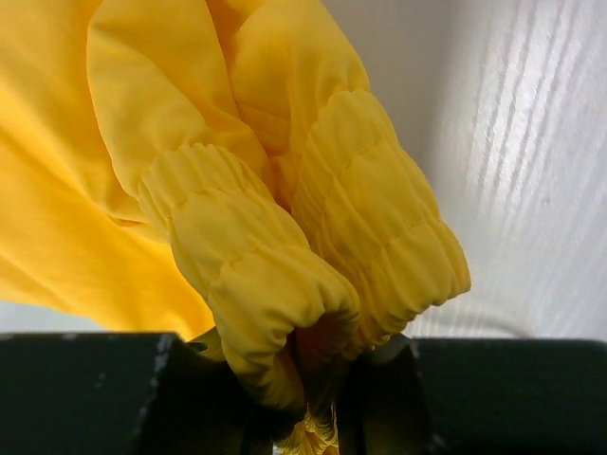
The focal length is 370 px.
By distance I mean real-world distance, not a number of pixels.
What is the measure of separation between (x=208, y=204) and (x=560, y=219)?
0.412 feet

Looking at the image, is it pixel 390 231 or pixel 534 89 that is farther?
pixel 534 89

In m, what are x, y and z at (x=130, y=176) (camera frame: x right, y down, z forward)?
(-0.047, -0.014, 0.097)

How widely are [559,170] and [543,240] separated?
0.099 feet

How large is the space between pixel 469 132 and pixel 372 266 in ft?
0.23

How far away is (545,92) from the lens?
111 mm

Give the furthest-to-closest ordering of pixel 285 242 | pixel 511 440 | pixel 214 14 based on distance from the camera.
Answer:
1. pixel 214 14
2. pixel 285 242
3. pixel 511 440

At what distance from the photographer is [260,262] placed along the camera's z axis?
7.3cm

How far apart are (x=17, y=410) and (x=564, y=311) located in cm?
19.0

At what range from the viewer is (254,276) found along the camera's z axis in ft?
0.23

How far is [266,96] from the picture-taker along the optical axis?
0.362ft

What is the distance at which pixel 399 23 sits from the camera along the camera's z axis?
0.11 metres

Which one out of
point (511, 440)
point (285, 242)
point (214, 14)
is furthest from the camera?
point (214, 14)

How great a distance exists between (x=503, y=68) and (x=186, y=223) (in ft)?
0.33

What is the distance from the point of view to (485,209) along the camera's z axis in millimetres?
141

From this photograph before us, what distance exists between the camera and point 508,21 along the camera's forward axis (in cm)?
10.3

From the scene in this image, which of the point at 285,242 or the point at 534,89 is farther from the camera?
the point at 534,89

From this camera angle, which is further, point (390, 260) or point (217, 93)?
point (217, 93)

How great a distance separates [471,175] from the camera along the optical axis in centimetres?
13.4

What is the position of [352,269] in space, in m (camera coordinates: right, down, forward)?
(0.010, 0.009, 0.086)

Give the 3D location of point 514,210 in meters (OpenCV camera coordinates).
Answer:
(0.077, -0.007, 0.138)

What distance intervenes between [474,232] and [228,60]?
112mm

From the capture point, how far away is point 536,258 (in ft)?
0.48
